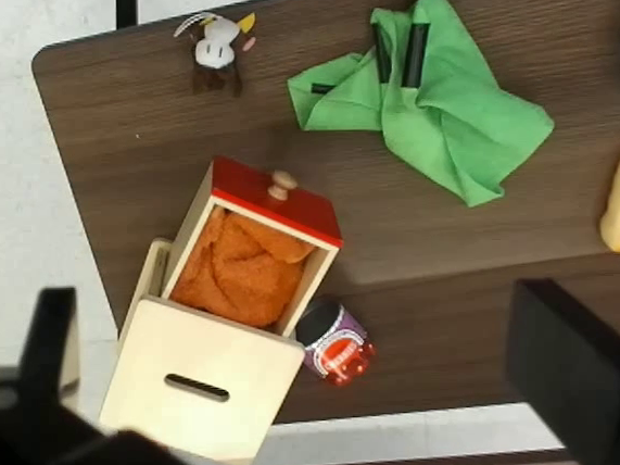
Measured from the camera, the spot at pixel 89,40 is 0.665 m away.
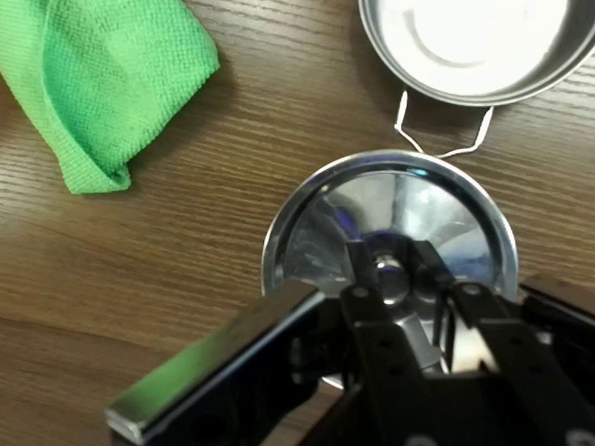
Measured from the camera, the spot at pixel 392,267 is 0.162 m away.
